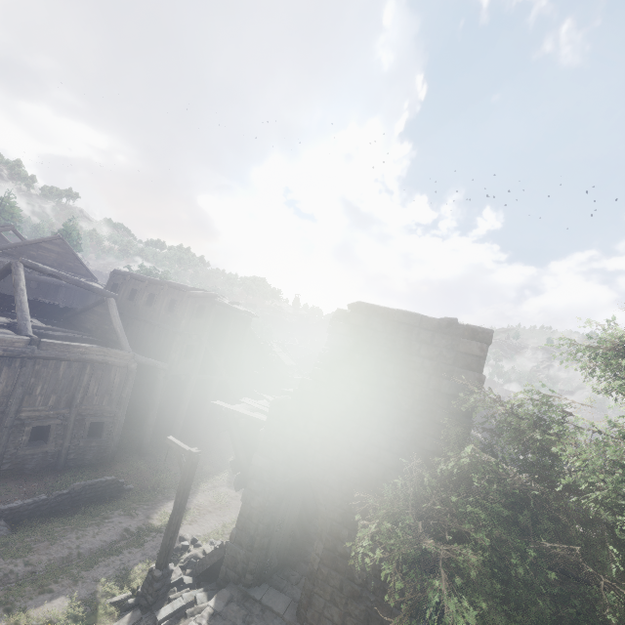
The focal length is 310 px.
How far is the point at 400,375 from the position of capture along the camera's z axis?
9.38 metres

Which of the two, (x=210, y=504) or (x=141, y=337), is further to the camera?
(x=141, y=337)

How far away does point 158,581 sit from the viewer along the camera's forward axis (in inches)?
365

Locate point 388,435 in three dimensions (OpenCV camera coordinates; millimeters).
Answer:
(2231, 3612, 9211)

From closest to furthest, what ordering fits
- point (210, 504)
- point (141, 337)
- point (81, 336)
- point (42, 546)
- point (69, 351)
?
point (42, 546) → point (69, 351) → point (210, 504) → point (81, 336) → point (141, 337)

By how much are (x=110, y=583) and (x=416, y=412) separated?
10752mm

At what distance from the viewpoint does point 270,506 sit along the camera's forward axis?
10047 millimetres

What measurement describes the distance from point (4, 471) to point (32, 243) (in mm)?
22033

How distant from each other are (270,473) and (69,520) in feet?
26.7

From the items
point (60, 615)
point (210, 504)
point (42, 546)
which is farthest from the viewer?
point (210, 504)

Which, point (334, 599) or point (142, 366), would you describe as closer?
point (334, 599)

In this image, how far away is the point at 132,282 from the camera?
23.4m

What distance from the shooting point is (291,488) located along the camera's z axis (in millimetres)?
10562

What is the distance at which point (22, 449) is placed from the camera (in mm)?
13594

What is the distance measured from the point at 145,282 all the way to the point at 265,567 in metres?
19.4

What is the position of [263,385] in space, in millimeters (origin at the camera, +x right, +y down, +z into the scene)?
(-5380, 7937, 34094)

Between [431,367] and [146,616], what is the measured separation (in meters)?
10.8

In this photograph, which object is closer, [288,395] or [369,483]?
[369,483]

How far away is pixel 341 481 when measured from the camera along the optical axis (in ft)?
31.0

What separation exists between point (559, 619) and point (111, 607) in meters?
11.3

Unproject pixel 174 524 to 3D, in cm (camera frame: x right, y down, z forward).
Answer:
(-421, 647, 952)

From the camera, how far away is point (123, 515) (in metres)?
13.0

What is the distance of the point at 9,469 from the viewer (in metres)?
13.4
